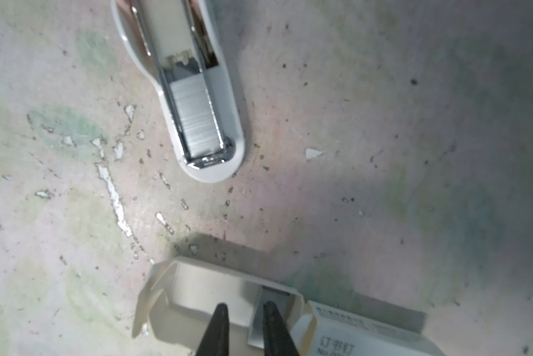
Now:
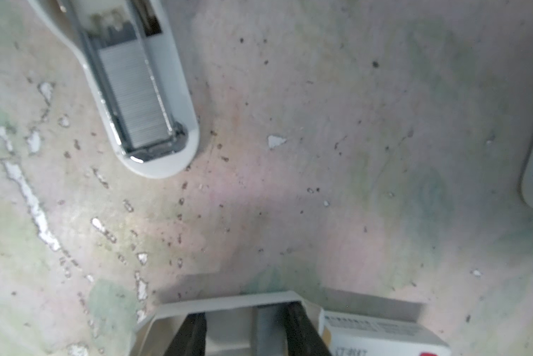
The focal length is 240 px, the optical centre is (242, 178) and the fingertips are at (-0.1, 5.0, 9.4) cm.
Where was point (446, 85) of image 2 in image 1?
[494, 100]
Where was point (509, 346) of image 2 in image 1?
out of view
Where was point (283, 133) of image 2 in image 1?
[320, 146]
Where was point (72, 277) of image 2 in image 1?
[139, 259]
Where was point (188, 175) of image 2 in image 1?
[234, 181]
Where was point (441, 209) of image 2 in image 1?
[490, 227]
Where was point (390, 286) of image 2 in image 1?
[429, 302]
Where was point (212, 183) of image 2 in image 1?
[254, 188]
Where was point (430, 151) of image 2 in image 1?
[476, 167]
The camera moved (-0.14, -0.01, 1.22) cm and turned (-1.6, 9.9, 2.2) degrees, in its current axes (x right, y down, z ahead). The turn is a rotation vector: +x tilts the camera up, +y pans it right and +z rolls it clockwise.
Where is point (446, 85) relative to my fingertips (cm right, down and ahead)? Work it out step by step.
In image 1: (494, 100)
Lens distortion: small
Corrected for the turn = (494, 100) rotated by (1.6, -9.9, -2.2) degrees = (419, 97)
Disparity in x = 419 − 446 = -27 px
Pixels from centre = 419 − 242 = 177 px
Depth = (focal length × move right − pixels from centre × move ahead) ÷ disparity = (240 × (-0.14) − 177 × 1.22) ÷ (-27) = (-33.6 − 215.94) ÷ (-27) = -249.54 ÷ (-27) = 9.2 cm
Right of the camera ≈ 7.8 cm
Down from the camera ≈ -3.4 cm
Offset = (right, down, depth) − fingertips = (7.8, -3.4, 9.2) − (-0.1, 5.0, 9.4) = (7.9, -8.4, -0.2) cm
Would the fingertips close on that exact spot? no
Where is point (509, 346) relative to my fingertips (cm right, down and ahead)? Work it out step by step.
In image 1: out of view, so can't triangulate
Estimated depth ≈ 12.3 cm
Right of the camera ≈ 13.8 cm
Down from the camera ≈ 8.1 cm
Offset = (right, down, depth) − fingertips = (13.8, 8.1, 12.3) − (-0.1, 5.0, 9.4) = (13.9, 3.1, 2.9) cm
Would the fingertips close on that exact spot? no
